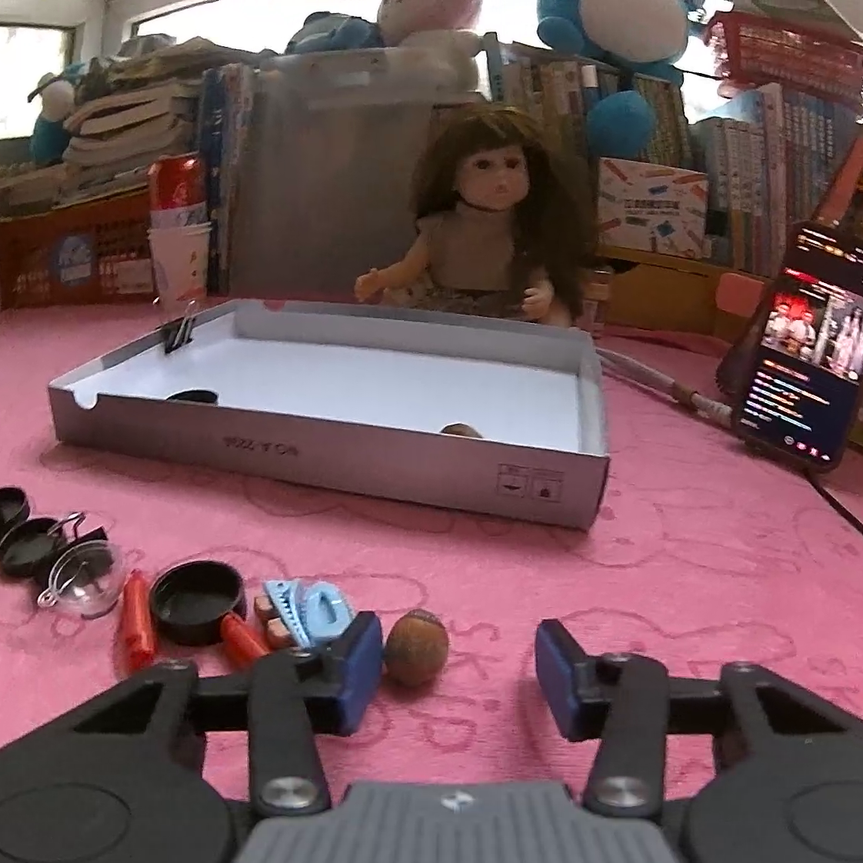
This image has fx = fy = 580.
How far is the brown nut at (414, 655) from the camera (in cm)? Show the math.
Physical span ≈ 2.5 cm
Edges: (405, 689), (427, 611)
Span in pixels = √((427 − 405)² + (689 − 611)²) = 81 px
Distance = focal length × physical span ÷ span in pixels = 580 × 2.5 ÷ 81 = 17.9 cm
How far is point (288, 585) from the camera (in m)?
0.180
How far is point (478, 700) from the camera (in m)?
0.164
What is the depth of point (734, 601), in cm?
21.0
